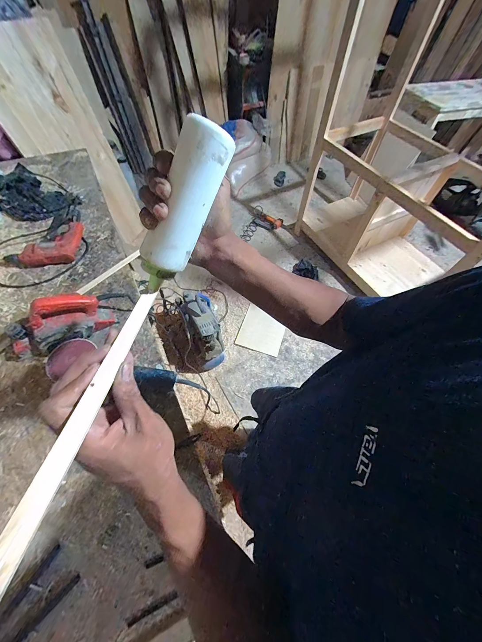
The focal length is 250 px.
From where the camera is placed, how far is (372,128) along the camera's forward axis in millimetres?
1681

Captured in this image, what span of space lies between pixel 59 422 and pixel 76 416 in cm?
1.4

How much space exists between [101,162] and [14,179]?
35.35 inches

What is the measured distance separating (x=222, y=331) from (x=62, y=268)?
97.8cm

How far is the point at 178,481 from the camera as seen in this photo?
10.07 inches

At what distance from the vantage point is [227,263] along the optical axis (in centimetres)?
32.1

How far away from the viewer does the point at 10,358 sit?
2.318 ft

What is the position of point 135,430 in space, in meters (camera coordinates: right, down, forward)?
(-0.096, 0.100, 0.227)

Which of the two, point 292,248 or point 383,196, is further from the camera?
point 292,248

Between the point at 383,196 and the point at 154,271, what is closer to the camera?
the point at 154,271

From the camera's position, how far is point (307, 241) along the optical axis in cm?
207.2

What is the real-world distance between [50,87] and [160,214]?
1.91 metres

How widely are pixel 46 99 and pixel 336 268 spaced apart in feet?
6.88

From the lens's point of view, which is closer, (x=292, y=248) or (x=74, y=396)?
(x=74, y=396)

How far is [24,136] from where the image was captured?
131.7 centimetres

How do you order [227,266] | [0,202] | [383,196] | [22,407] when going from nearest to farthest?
[227,266]
[22,407]
[0,202]
[383,196]

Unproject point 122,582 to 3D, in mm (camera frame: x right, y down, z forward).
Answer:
(-233, 515, 491)

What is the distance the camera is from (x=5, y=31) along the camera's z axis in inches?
46.82

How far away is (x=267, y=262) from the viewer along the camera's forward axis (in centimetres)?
34.9

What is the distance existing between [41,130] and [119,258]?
3.753 feet

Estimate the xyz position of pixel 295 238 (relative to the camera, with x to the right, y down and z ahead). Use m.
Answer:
(0.467, -0.714, 2.145)

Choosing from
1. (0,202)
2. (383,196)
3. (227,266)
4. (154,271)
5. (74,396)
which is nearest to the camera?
(74,396)

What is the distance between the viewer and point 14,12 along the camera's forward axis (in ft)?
4.18
